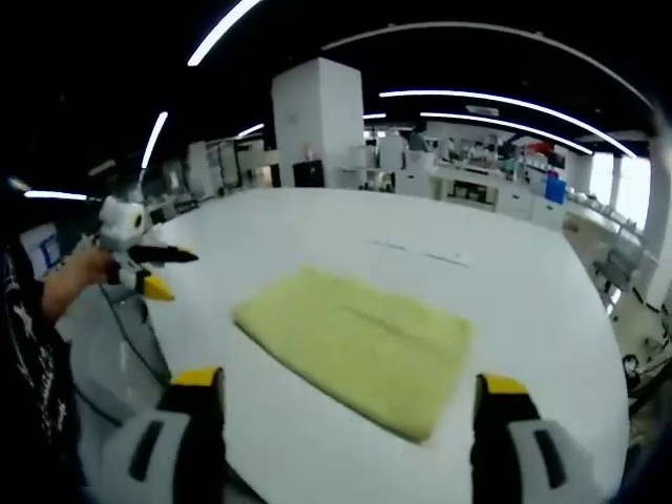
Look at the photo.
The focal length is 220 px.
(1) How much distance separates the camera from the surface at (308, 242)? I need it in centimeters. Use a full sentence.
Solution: From the lens, the surface at (308, 242) is about 63.2cm away.
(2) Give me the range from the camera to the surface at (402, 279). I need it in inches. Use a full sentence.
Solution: The camera sees the surface at (402, 279) at a depth of 17.6in.
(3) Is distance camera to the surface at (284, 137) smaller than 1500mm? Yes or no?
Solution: no
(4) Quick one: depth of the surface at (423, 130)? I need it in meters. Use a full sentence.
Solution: Relative to the camera, the surface at (423, 130) sits at a depth of 4.881m.
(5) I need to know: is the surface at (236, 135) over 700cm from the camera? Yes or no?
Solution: no
